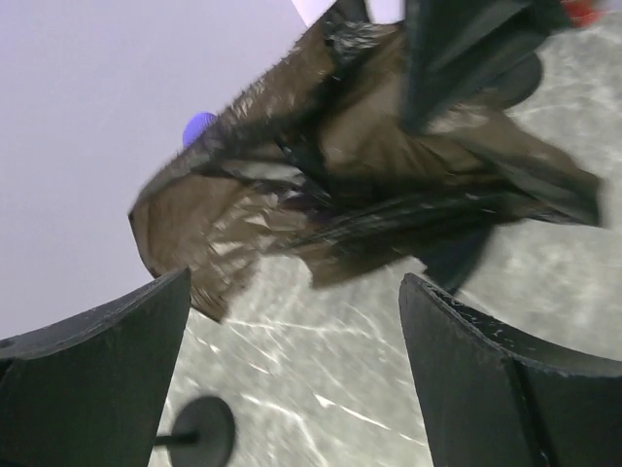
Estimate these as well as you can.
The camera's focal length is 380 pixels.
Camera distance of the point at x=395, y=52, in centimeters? Looks like 21.1 centimeters.
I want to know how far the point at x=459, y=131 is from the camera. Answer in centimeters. Roughly 21.2 centimeters.
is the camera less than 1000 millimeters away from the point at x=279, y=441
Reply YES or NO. YES
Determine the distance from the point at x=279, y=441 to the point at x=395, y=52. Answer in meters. approx 0.458 meters
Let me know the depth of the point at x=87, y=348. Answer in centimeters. Around 8.1 centimeters.
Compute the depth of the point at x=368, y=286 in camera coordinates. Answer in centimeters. 50.6 centimeters from the camera.
